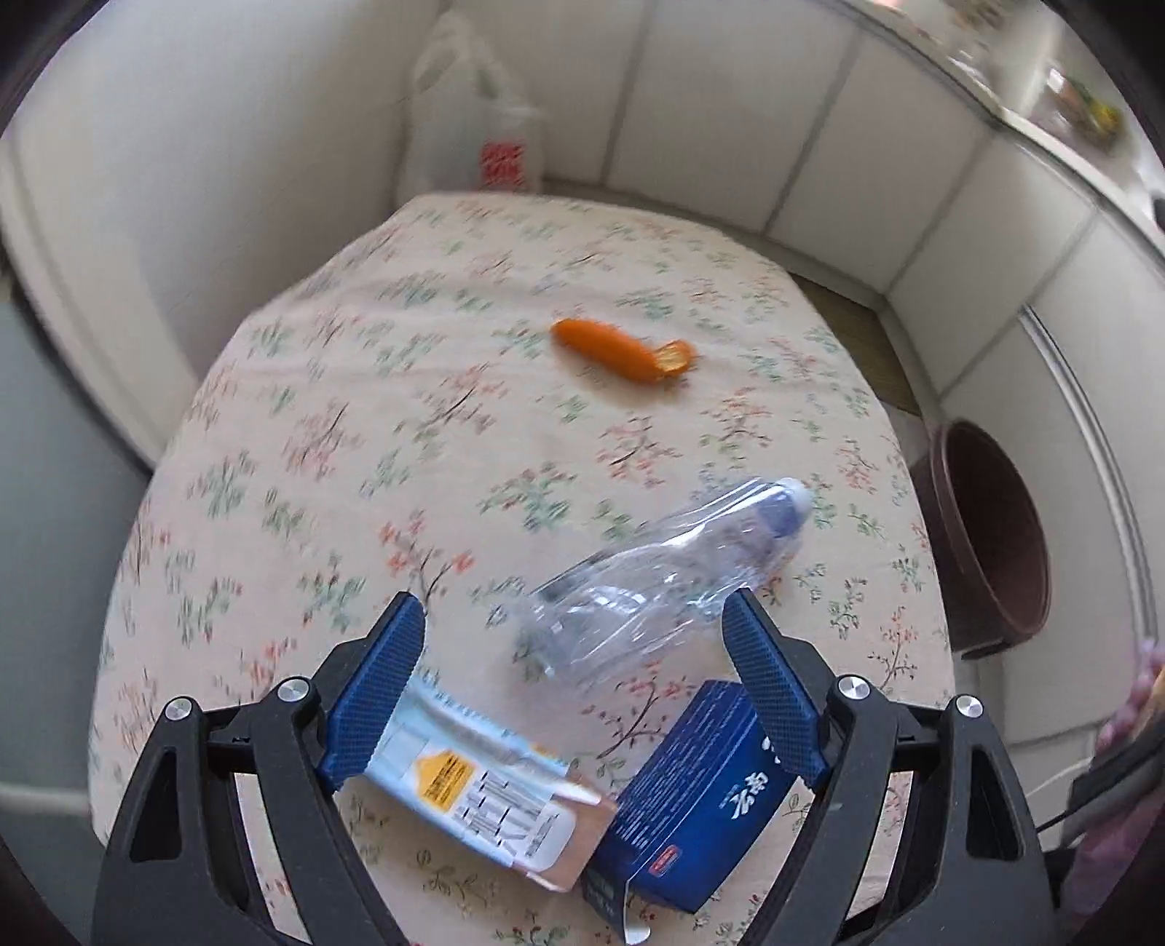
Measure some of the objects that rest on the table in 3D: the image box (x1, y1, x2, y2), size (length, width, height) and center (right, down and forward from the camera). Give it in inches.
- orange carrot: [551, 319, 695, 383]; [4.2, 1.6, 0.9]; [1.2, -3.4, 12.6] in

